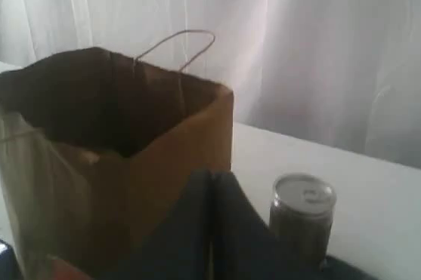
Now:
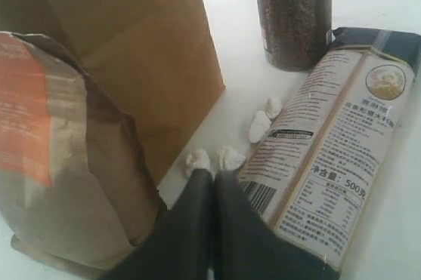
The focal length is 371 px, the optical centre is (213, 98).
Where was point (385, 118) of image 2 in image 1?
out of view
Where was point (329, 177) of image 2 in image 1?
out of view
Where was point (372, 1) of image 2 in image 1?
[360, 226]
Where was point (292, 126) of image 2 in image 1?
out of view
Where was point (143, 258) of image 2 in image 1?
on the gripper
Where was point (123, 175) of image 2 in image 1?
out of view
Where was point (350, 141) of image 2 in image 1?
out of view
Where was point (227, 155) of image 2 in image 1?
out of view
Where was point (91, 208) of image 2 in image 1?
out of view
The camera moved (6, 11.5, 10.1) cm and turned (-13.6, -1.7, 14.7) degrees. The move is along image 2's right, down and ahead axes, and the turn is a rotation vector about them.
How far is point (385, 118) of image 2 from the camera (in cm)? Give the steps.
In image 1: out of view, so can't triangulate
Depth: about 29.2 cm
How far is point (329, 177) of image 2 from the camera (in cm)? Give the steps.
In image 1: out of view, so can't triangulate
Depth: about 26.0 cm
